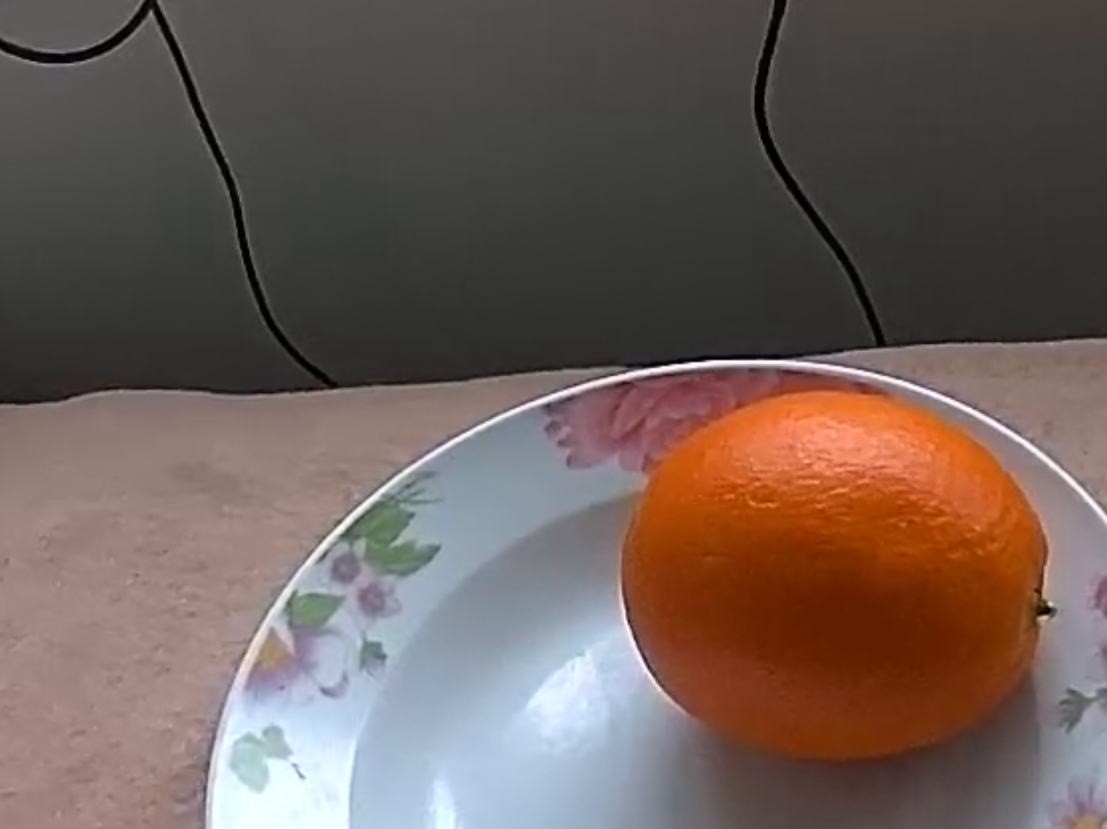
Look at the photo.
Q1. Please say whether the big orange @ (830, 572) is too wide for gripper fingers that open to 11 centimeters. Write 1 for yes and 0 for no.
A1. 0

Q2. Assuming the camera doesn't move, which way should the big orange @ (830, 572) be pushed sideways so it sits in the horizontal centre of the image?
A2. left

